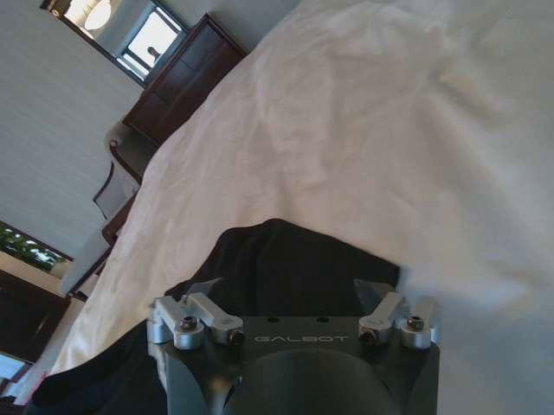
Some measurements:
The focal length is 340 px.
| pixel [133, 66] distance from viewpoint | 308 centimetres. |
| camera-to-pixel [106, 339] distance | 51 centimetres. |
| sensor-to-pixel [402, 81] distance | 35 centimetres. |
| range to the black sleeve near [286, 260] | 31 centimetres. |
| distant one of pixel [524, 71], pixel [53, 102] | Pixel [53, 102]. |
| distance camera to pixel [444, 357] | 17 centimetres. |
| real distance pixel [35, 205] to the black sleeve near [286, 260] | 429 centimetres. |
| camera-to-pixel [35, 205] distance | 370 centimetres. |
